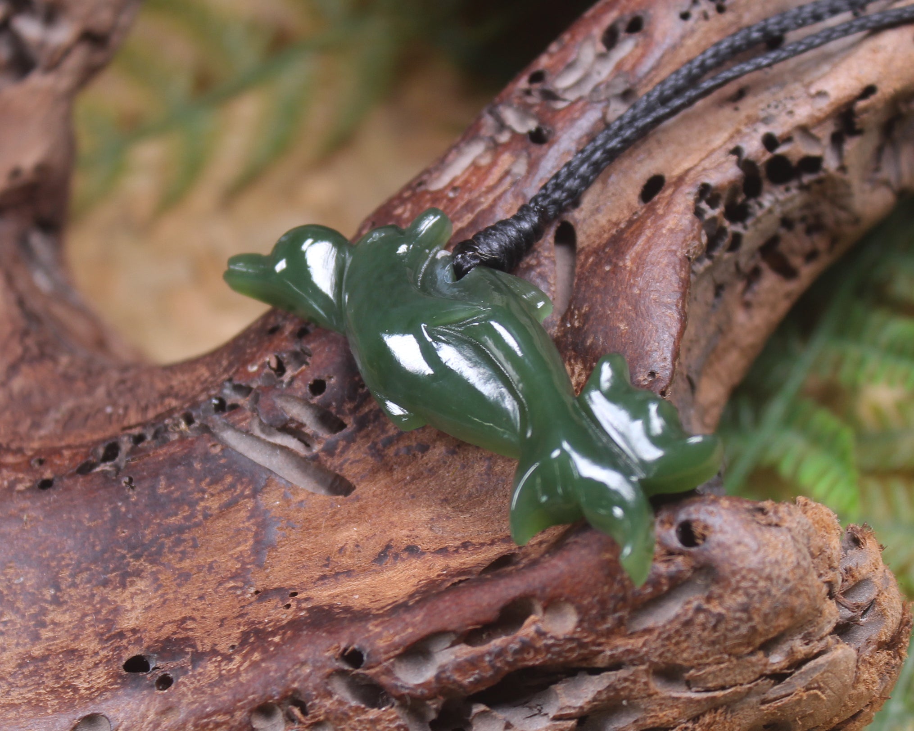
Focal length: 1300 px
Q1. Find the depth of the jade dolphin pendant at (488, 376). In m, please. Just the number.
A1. 0.099

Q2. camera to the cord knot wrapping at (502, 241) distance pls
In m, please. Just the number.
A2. 0.108

